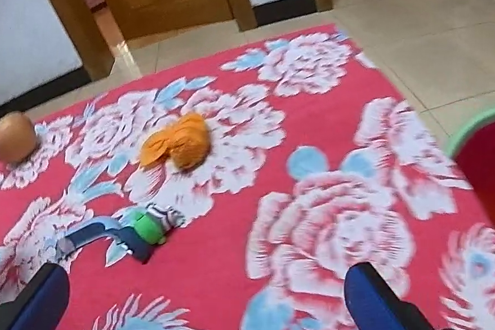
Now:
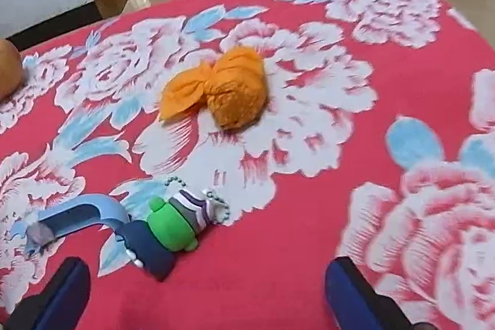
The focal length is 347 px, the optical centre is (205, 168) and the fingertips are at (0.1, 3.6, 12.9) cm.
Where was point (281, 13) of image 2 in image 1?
[225, 80]
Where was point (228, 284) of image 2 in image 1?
[184, 260]
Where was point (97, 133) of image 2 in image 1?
[98, 180]
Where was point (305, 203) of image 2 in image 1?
[231, 208]
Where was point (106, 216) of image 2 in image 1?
[108, 227]
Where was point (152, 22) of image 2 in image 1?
[133, 95]
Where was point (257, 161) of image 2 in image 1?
[202, 187]
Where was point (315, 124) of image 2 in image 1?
[240, 159]
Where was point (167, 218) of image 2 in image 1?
[145, 223]
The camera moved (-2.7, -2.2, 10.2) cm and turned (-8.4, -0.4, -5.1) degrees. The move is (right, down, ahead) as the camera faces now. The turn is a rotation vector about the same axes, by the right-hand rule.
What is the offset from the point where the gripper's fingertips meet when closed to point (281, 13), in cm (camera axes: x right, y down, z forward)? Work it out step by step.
Same point in image 1: (225, 80)
Lens distortion: too large to triangulate
Depth by eye ~ 27.0 cm
Right of the camera ~ 6.5 cm
Down from the camera ~ -13.3 cm
From the fingertips = (right, down, depth) - fingertips = (6.5, -13.3, 27.0) - (0.1, 3.6, 12.9) = (6.4, -16.9, 14.1) cm
Would the fingertips close on that exact spot? no
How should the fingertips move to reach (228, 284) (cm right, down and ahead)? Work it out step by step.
Same point in image 1: (184, 260)
Lens distortion: small
Corrected for the turn = (184, 260) rotated by (8.4, 0.4, 5.1) degrees = (181, 205)
Disparity in y = 205 - 284 = -79 px
Pixels from centre = 205 - 168 = 37 px
Depth = (focal length * move down - pixels from centre * move ahead) / disparity = (347 * (-2.2) - 37 * 10.2) / (-79) = (-763.4 - 377.4) / (-79) = -1140.8 / (-79) = 14.4 cm
Right of the camera ~ 1.0 cm
Down from the camera ~ 5.0 cm
From the fingertips = (right, down, depth) - fingertips = (1.0, 5.0, 14.4) - (0.1, 3.6, 12.9) = (0.9, 1.4, 1.5) cm
Would the fingertips close on that exact spot? maybe
